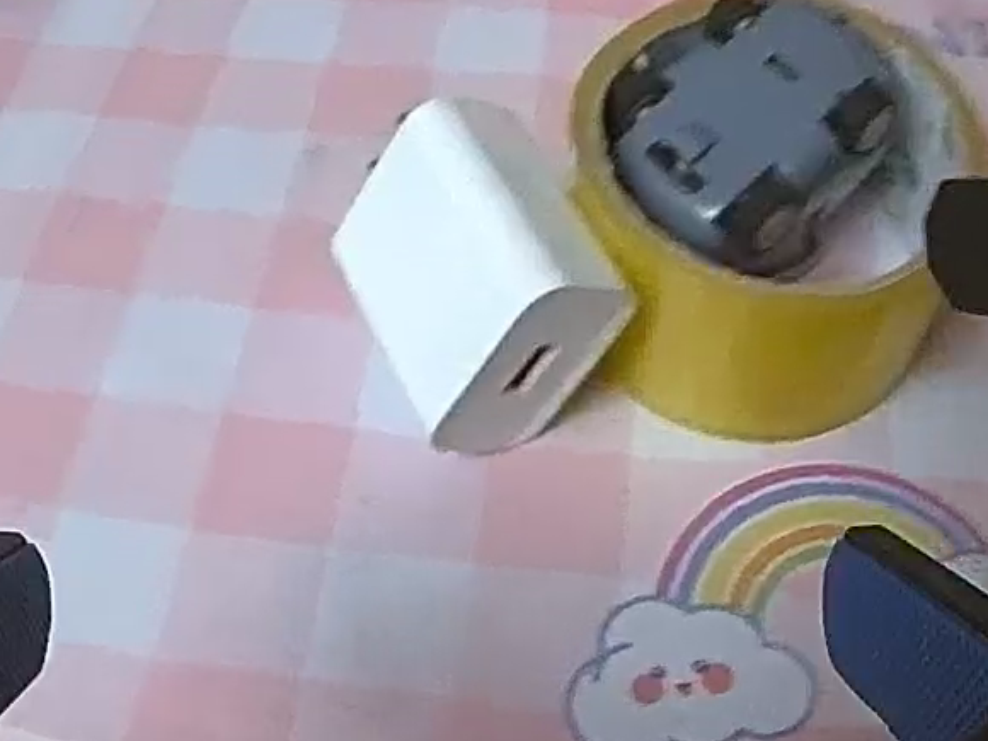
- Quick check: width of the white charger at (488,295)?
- roughly 4.6 cm
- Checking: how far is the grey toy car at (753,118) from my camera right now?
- I'd say 24.2 cm.
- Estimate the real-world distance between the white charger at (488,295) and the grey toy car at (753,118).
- It's about 6.7 cm.
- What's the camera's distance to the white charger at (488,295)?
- Maybe 21.7 cm.
